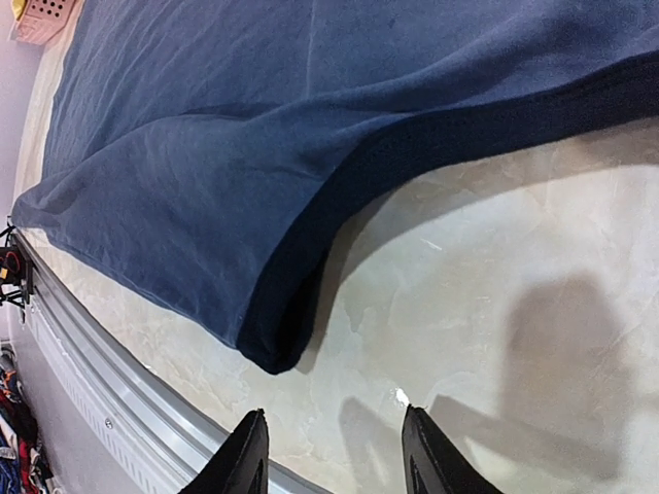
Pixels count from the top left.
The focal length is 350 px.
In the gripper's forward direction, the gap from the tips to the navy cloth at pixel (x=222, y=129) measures 3.5 inches.
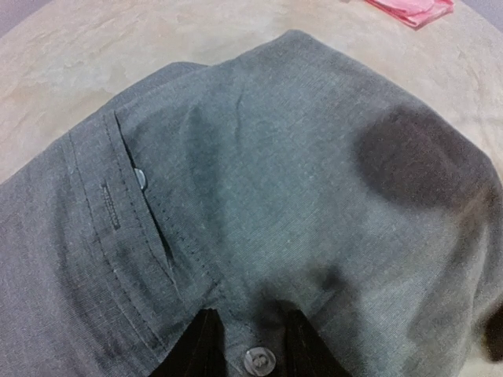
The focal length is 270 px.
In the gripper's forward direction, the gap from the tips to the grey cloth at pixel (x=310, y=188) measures 1.3 inches.
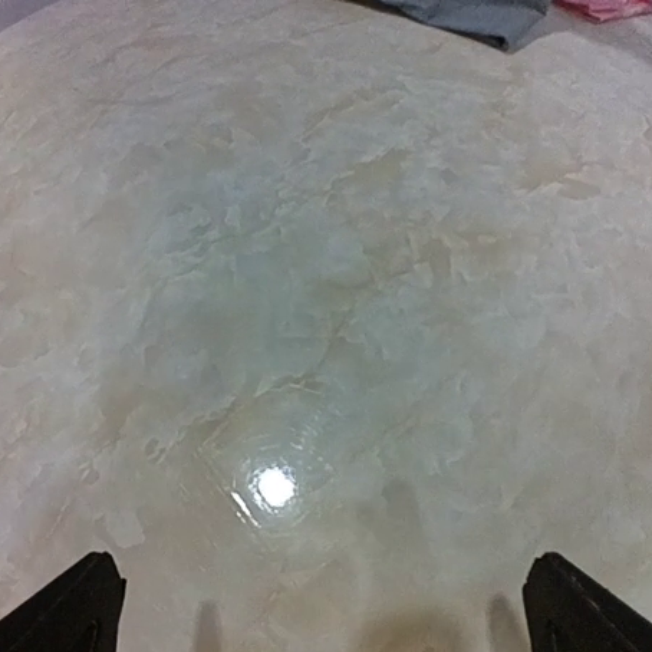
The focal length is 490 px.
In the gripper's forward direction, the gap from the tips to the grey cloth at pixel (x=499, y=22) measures 12.3 inches.
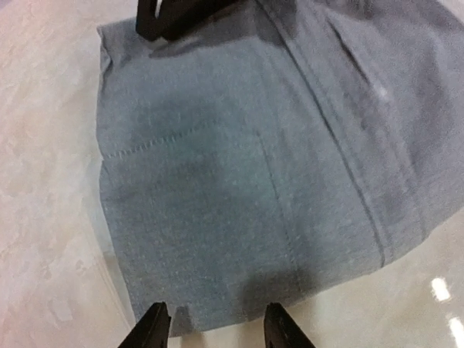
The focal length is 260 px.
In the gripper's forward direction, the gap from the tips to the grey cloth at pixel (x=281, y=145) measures 2.2 inches.
